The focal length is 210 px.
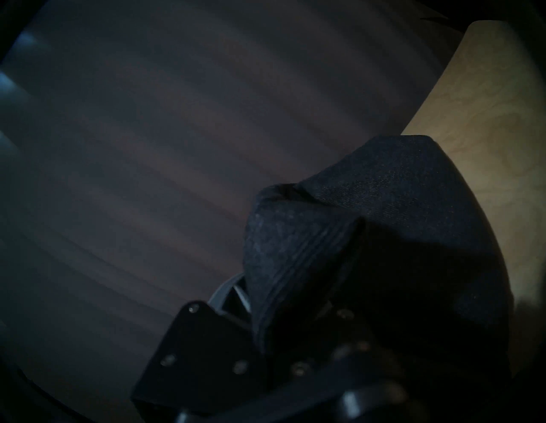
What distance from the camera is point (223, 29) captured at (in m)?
0.551

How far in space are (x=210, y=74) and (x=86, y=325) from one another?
136.9 centimetres

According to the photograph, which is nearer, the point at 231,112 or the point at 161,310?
the point at 231,112

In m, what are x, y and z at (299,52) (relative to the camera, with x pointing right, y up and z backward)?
(0.094, 0.500, -0.606)

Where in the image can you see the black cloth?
(383, 192)

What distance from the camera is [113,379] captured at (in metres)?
1.108

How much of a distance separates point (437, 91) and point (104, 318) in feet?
4.756

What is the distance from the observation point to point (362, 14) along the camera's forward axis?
1.865 feet

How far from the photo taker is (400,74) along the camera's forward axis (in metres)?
0.661

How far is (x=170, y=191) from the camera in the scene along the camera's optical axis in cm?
73.7

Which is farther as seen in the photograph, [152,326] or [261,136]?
[152,326]

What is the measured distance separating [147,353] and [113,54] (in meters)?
1.430

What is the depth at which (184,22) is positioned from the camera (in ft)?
1.725

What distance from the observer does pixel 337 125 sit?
71.1cm

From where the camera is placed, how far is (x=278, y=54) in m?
0.601

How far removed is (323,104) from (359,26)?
0.300 m

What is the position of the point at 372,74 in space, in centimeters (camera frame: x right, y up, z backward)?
(35.6, 47.2, -65.4)
